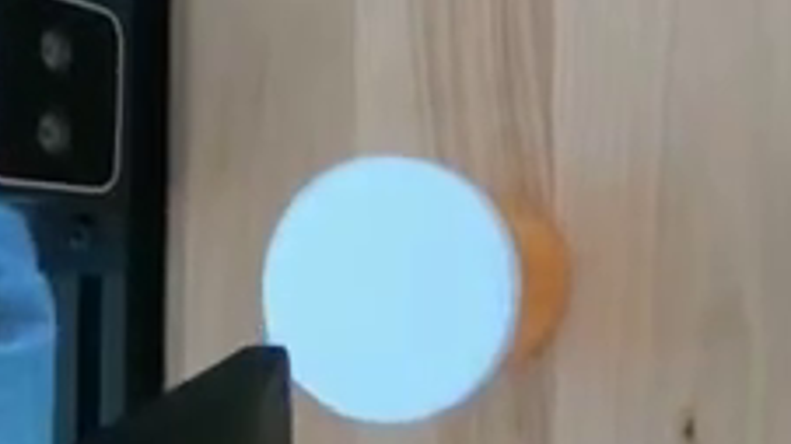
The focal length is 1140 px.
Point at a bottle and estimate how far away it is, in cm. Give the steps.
Location: (411, 284)
Edges: (414, 159), (414, 421)
Apparent span = 421 - 159 = 262 px
True span ~ 4.4 cm
Distance = focal length * true span / apparent span = 1140 * 4.4 / 262 = 19.1 cm
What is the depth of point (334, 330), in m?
0.196
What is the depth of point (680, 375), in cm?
24.8
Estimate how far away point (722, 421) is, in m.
0.246
